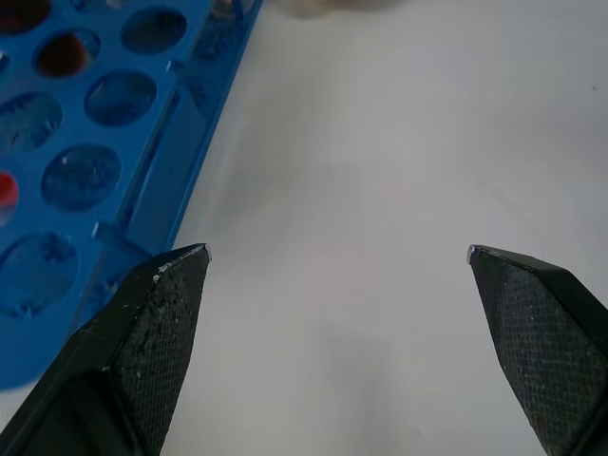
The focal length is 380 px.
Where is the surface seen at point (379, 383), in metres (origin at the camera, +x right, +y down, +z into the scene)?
(0.029, 0.060, 0.144)

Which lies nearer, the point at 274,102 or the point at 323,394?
the point at 323,394

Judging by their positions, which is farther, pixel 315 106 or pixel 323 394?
pixel 315 106

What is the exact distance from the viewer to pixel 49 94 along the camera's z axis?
150 millimetres

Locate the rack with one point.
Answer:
[96,171]

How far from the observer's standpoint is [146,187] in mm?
140

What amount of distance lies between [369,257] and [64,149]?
12.7 centimetres

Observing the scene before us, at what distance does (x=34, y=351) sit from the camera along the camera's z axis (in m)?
0.111

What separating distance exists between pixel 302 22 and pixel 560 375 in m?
0.221

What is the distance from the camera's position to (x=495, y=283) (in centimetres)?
8.8

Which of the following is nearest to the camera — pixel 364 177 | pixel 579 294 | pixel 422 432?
pixel 579 294

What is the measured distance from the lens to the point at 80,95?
0.485 ft

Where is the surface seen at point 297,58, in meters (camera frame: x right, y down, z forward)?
(-0.004, -0.096, 0.211)

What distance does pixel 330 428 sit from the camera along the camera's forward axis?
13.9cm

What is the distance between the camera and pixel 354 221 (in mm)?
171

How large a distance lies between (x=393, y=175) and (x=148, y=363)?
0.141 m

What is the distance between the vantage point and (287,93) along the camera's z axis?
20.2 cm

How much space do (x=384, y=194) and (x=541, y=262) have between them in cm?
9.9
